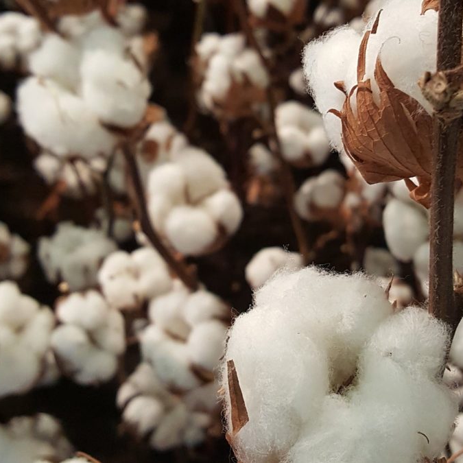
### Nearer to camera: the slender stalk located at (148,226), or pixel (385,396)?
Closer: pixel (385,396)

### From this vantage point, how far off is pixel (202,197)?
That's 727 millimetres.

### I need to know if pixel (452,52) is closer than 210 millimetres to the camera.
No.

### What is the distance between the camera and pixel (75,338)?
I'd estimate 681 millimetres.

### What's the as-the-crow-flies distance from pixel (75,338) to the slender stalk located at (148,226)?
Somewhere around 93 millimetres.

